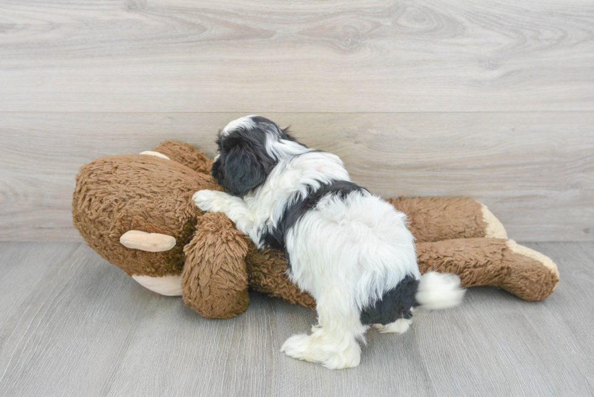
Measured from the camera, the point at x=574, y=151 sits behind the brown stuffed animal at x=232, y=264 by 18 cm.
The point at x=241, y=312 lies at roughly 79 cm from the camera.
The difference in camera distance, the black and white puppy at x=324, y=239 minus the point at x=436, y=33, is -16 cm.
